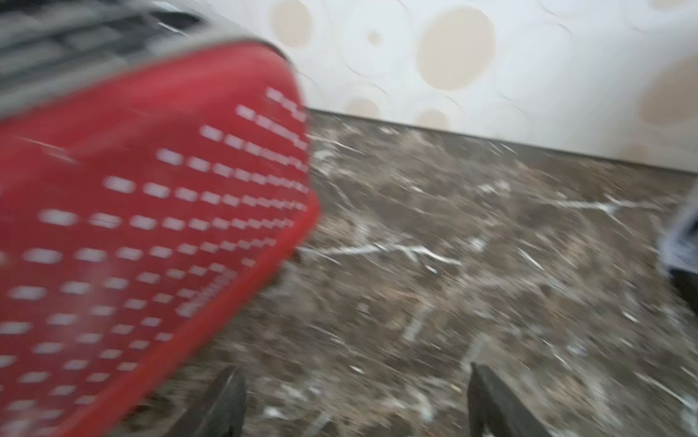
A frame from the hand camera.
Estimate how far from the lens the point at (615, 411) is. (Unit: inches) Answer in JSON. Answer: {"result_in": 10.6}
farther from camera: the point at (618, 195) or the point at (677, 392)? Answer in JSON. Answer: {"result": "point at (618, 195)"}
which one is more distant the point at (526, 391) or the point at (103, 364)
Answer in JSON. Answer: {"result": "point at (526, 391)"}
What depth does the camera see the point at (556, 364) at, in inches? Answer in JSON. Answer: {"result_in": 11.3}
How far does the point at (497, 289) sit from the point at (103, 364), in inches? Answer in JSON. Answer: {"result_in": 12.7}
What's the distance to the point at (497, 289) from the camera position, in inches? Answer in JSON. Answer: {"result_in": 12.8}
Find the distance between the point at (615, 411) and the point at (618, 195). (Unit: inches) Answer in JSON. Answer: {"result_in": 11.2}
